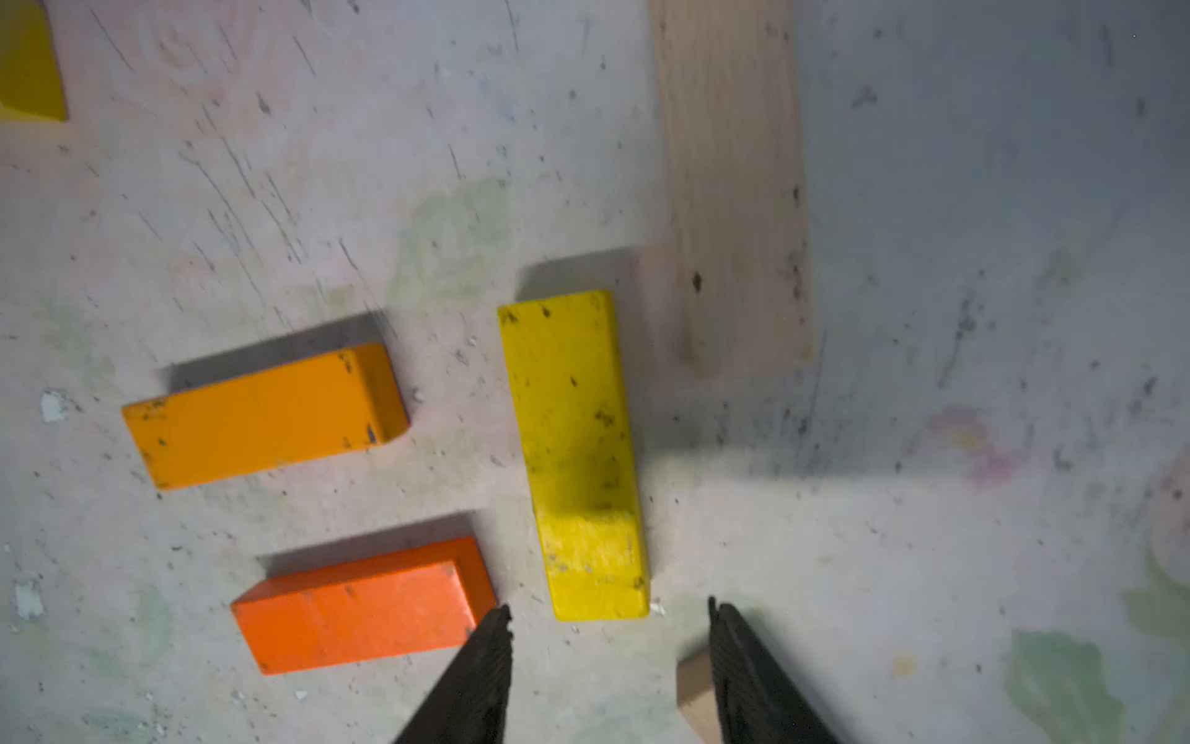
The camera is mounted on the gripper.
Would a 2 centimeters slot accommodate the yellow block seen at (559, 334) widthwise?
Nope
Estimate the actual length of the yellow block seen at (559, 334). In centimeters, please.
8.8 centimeters
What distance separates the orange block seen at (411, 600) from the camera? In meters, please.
0.134 meters
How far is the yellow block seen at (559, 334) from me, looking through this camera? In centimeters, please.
10.9 centimeters
